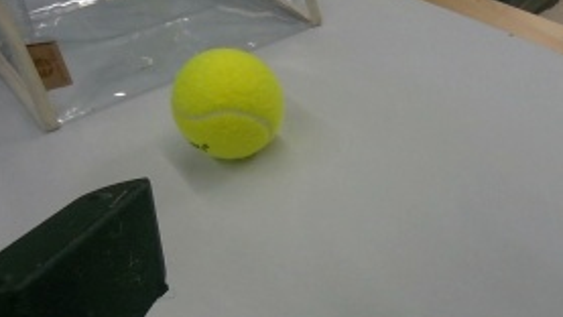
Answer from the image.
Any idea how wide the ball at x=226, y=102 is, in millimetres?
Approx. 63 mm

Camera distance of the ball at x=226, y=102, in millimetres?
Approx. 242 mm

